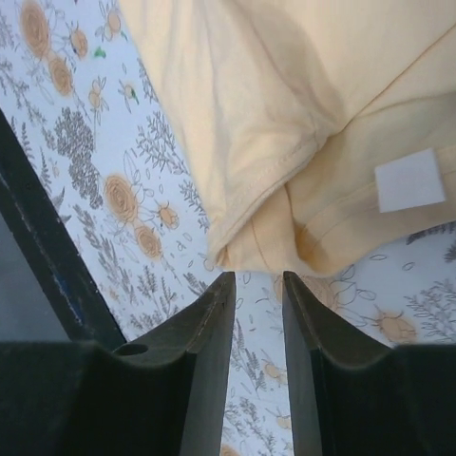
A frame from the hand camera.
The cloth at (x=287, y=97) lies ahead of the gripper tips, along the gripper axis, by 6.9 centimetres.
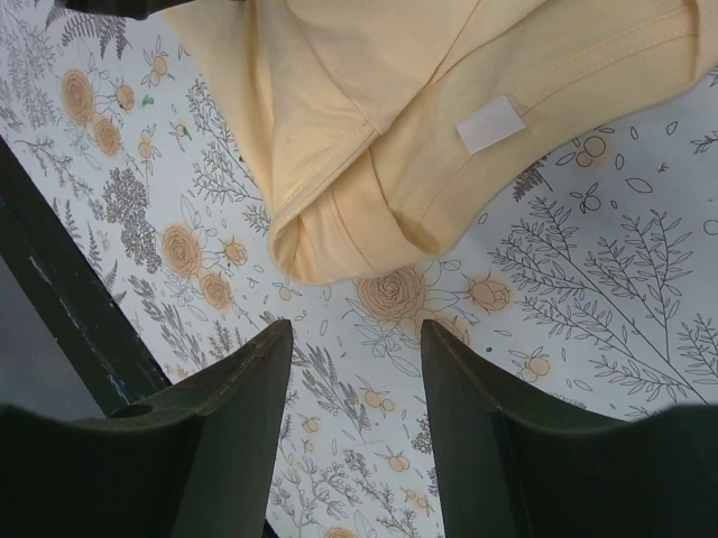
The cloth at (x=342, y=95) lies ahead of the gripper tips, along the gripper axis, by 11.2 centimetres.
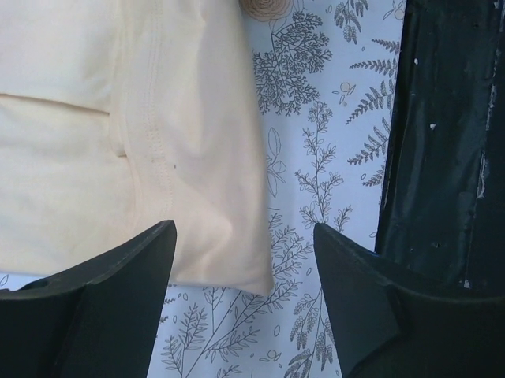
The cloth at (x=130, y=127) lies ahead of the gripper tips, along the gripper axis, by 8.0 centimetres.
